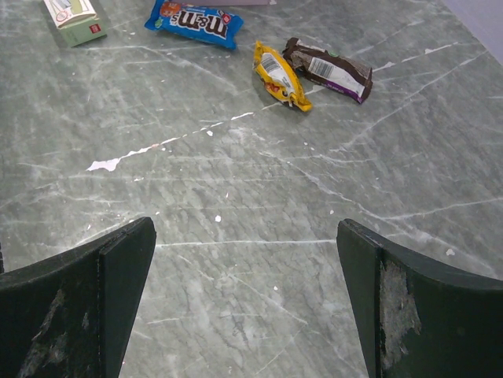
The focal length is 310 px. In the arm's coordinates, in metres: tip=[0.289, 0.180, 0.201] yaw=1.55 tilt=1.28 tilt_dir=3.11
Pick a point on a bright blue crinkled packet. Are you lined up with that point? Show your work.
Bright blue crinkled packet: at (203, 24)
Going straight down, the gripper lands at: (244, 273)
Error right in the image ≈ -0.067 m
Error up in the image ≈ 0.329 m
Image right, in the arm's axes = (cos(yaw), sin(yaw)) = (cos(1.55), sin(1.55)) = (0.021, 1.000)
Image up, in the arm's axes = (-sin(yaw), cos(yaw)) = (-1.000, 0.021)
Move = error right × image right + error up × image up = -0.067 × (0.021, 1.000) + 0.329 × (-1.000, 0.021) = (-0.330, -0.060) m
Target = tip + move = (0.289, 0.180) + (-0.330, -0.060) = (-0.041, 0.120) m
Length of the move = √((-0.330)² + (-0.060)²) = 0.335 m
Lined up (within 0.02 m)? 0.335 ≥ 0.02, so no
